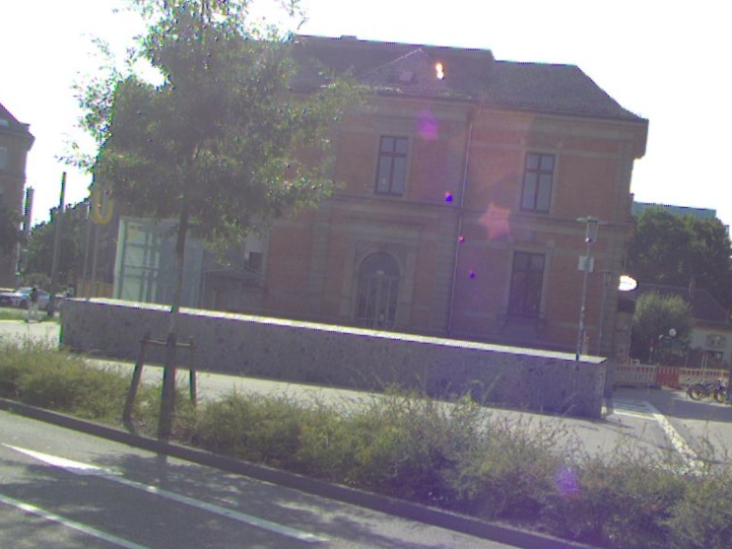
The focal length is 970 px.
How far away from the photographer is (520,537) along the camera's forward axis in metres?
7.99

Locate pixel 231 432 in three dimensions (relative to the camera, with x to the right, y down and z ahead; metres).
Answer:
(-1.54, 1.77, 11.45)

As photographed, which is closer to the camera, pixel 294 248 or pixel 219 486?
pixel 219 486

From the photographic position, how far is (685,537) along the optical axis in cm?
732

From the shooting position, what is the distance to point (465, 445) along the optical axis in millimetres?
10030

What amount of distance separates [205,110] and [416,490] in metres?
5.23

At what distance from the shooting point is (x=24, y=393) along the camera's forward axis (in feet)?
49.7

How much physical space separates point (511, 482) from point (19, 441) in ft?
18.6

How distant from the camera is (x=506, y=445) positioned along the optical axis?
986 centimetres

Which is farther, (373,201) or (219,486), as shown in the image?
(373,201)

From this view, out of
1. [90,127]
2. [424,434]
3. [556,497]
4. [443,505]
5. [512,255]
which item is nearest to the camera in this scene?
[556,497]

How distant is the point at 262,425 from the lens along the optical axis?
1127cm

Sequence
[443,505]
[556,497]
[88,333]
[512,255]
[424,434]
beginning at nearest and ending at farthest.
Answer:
[556,497] < [443,505] < [424,434] < [88,333] < [512,255]

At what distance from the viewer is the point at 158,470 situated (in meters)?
10.2

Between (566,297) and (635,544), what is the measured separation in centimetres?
3272

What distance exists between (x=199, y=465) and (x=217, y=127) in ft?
13.7

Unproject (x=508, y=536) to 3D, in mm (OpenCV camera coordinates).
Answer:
(1219, 2144, 8068)

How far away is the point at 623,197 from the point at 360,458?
106 ft

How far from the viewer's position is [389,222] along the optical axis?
41179 mm

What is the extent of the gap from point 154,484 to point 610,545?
4.28 meters

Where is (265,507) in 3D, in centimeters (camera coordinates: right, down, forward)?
(-88, 198, 864)

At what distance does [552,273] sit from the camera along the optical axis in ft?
132

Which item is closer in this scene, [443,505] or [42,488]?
[42,488]
